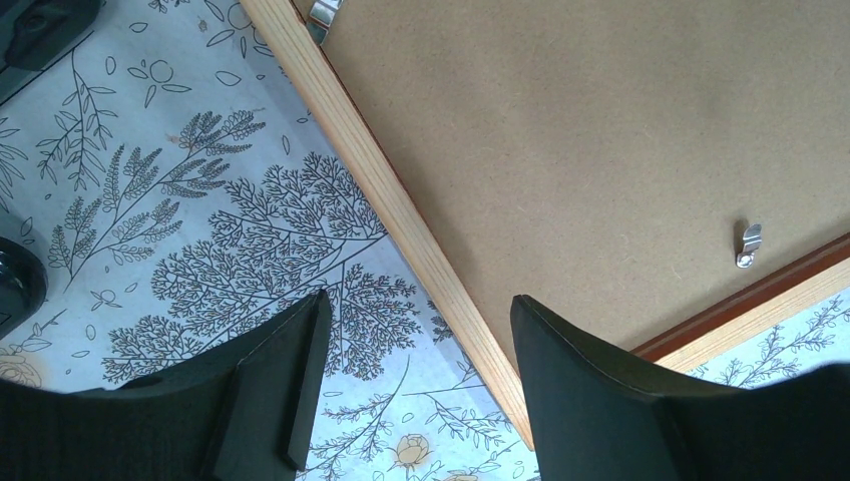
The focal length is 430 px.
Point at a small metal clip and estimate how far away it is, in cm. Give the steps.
Location: (751, 239)
Endpoints: (744, 268), (756, 224)
Apparent size = √((756 − 744)² + (268 − 224)²) = 46 px
Physical size ≈ 2.1 cm
Depth = focal length × physical size ÷ apparent size = 430 × 2.1 ÷ 46 = 19.6 cm
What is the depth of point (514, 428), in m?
0.21
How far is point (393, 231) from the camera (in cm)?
17.1
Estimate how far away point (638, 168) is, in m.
0.17
